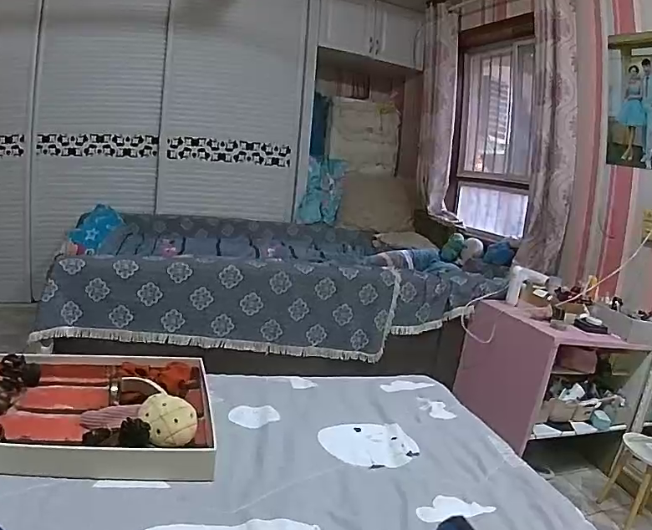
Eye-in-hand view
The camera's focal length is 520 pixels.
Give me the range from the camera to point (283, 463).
0.48 meters.
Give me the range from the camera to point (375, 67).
4.03 meters.
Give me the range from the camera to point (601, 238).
2.39 meters.
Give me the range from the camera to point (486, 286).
2.16 meters.
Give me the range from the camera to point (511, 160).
3.34 meters.
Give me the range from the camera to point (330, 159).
3.99 meters.
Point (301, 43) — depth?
3.69 meters.
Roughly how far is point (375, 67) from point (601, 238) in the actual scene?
2.38 meters.
